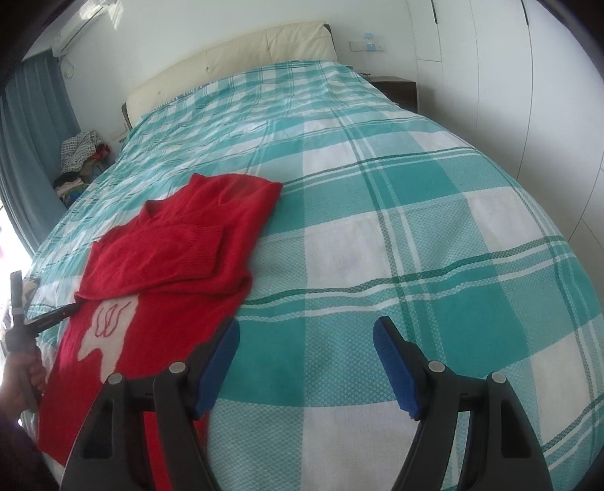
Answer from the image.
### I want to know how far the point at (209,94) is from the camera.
1.027 m

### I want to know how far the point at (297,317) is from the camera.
0.180 m

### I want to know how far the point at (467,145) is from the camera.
0.245 m

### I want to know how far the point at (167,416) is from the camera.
0.048 m

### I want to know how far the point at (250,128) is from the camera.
0.562 m

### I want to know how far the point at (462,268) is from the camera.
0.159 m

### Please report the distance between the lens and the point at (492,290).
0.138 m

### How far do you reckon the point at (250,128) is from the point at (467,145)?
0.540 m

